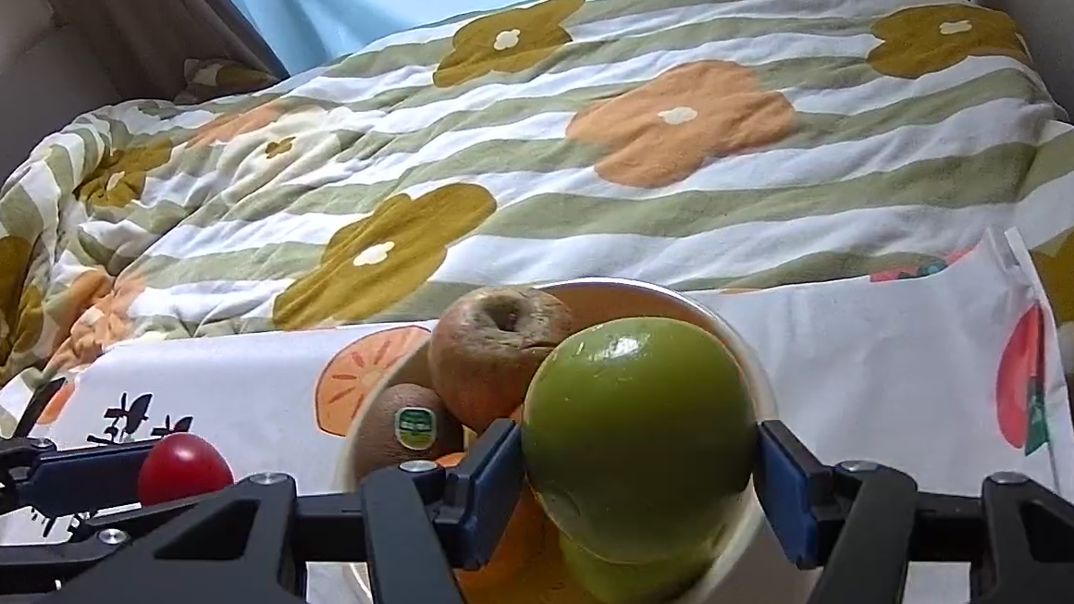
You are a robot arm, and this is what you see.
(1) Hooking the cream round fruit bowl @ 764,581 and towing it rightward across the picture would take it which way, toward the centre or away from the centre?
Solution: away from the centre
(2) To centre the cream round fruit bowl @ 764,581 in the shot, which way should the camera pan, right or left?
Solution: right
